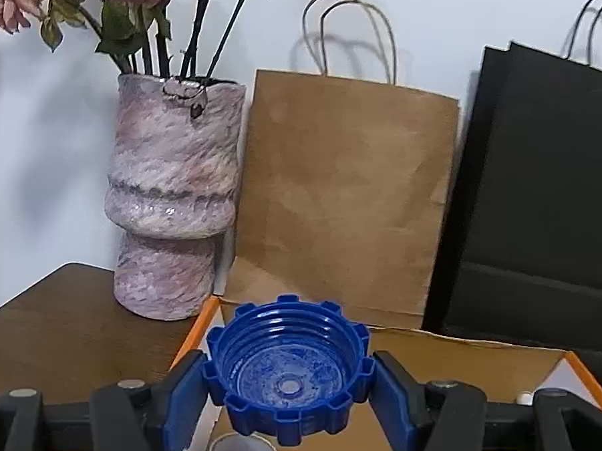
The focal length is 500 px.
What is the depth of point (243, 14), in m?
0.50
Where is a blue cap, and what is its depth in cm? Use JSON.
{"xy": [288, 372], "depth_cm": 15.4}
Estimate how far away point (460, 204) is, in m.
0.47
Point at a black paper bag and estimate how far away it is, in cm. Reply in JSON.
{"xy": [574, 208], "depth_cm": 39.8}
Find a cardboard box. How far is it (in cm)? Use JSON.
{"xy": [577, 375], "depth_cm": 37.1}
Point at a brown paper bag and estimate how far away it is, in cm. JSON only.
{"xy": [347, 195], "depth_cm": 47.4}
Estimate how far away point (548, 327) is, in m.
0.43
